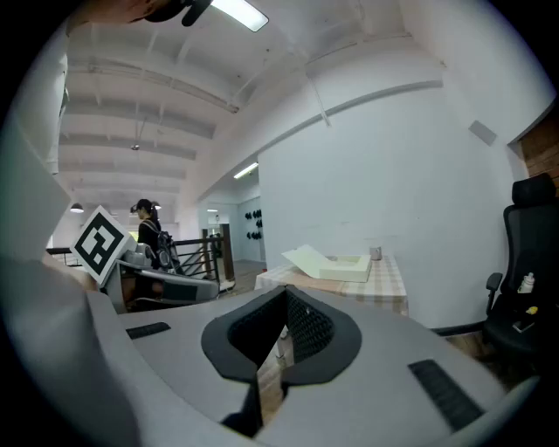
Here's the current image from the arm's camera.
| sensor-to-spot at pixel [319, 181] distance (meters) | 1.2 |
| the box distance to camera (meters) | 0.9 |
